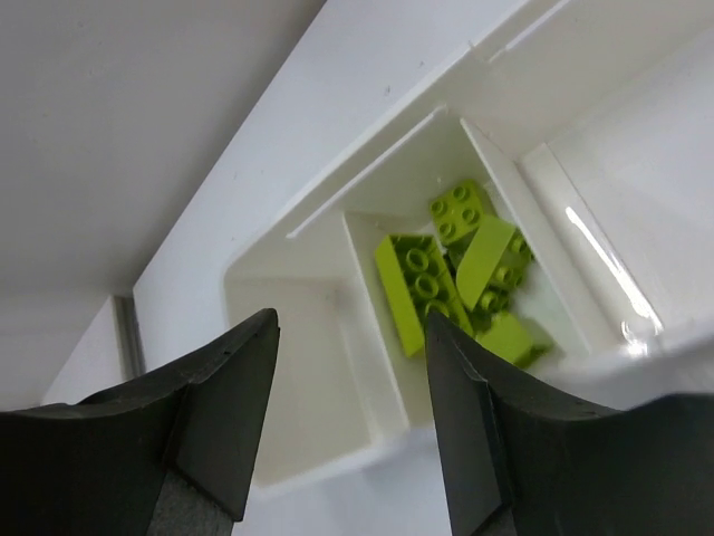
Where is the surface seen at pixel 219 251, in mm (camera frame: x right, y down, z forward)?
(-156, -14, 461)

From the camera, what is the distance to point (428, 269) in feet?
0.80

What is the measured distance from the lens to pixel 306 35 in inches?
17.30

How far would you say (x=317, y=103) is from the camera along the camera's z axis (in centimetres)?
40.4

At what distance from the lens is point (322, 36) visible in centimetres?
42.0

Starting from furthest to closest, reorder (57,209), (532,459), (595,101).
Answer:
(57,209) → (595,101) → (532,459)

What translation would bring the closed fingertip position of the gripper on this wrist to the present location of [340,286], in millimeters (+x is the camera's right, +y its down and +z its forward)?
(-14, -3, 181)

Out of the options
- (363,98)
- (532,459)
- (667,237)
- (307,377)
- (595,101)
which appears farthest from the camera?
(363,98)

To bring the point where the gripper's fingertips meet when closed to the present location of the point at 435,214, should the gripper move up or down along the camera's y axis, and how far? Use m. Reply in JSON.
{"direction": "up", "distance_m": 0.049}

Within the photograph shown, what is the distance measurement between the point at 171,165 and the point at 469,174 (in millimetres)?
388

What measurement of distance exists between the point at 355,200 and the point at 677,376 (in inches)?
7.08

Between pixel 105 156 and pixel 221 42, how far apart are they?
0.17 metres

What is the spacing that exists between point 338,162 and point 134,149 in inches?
13.86

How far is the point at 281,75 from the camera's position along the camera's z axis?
45.2 centimetres

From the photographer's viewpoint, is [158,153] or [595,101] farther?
[158,153]

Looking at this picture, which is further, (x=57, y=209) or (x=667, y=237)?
(x=57, y=209)

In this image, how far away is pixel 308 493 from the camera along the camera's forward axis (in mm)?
316

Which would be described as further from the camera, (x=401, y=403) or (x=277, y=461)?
(x=277, y=461)

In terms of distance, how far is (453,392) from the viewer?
0.329 ft

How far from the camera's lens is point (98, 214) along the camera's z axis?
0.52 metres

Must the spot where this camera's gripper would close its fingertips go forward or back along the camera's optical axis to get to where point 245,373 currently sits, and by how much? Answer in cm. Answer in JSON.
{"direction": "back", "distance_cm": 3.6}

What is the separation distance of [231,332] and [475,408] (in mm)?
71

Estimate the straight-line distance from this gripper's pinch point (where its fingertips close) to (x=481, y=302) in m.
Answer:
0.10

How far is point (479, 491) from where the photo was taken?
7.8 cm

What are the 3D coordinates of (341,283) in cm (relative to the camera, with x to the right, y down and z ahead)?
(-1.9, 1.4, 32.9)

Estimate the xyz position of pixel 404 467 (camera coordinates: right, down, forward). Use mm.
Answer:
(23, 126, 271)

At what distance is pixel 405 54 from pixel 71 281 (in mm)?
509
